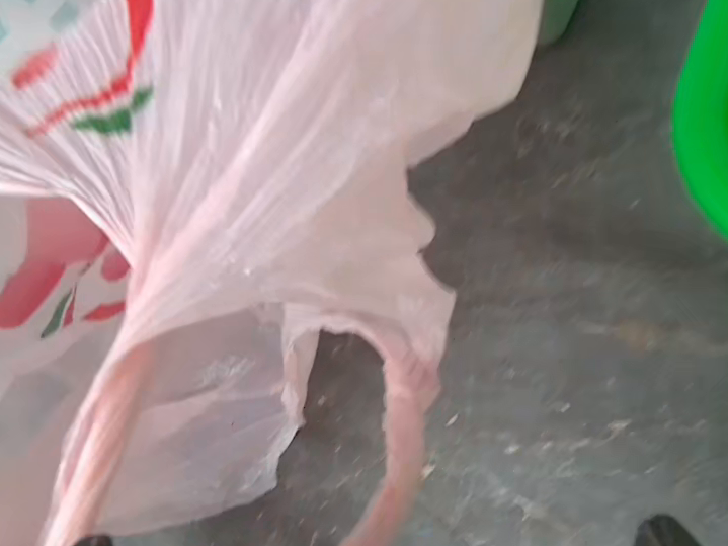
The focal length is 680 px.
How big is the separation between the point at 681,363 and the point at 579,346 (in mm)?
45

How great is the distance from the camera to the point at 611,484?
0.946ft

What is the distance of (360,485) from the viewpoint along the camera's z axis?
1.146ft

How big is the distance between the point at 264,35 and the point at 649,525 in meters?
0.13

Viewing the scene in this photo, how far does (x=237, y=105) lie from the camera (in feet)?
0.52

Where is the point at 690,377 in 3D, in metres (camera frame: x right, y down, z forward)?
(0.138, 0.040, 0.291)

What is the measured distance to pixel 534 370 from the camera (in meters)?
0.33

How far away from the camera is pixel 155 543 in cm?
40.0

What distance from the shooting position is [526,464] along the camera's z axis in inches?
12.24

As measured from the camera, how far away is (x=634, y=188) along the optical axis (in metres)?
0.35

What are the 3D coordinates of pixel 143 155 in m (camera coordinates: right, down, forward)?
(-0.052, -0.026, 0.158)

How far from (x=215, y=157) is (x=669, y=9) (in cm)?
33.8

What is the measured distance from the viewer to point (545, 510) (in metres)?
0.30

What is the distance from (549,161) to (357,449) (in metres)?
0.18

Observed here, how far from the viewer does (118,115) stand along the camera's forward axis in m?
0.16

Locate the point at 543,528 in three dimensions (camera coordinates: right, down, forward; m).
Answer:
(0.075, 0.098, 0.295)
